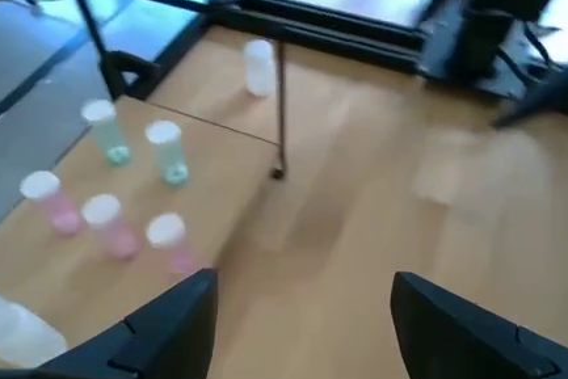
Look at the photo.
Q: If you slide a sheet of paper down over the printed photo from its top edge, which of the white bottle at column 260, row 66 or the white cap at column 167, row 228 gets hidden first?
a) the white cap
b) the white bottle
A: b) the white bottle
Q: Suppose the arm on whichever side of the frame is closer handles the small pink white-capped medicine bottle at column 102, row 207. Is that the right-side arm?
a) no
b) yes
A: a) no
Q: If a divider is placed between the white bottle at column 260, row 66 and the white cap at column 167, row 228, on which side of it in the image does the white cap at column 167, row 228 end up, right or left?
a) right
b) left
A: b) left
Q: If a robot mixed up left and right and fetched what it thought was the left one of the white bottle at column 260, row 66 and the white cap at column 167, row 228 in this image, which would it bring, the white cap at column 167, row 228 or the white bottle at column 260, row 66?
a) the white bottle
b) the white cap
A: a) the white bottle
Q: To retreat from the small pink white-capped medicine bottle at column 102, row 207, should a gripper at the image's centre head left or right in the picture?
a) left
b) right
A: b) right
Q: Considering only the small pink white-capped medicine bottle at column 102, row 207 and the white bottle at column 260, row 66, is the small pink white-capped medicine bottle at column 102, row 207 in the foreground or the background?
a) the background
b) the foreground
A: b) the foreground
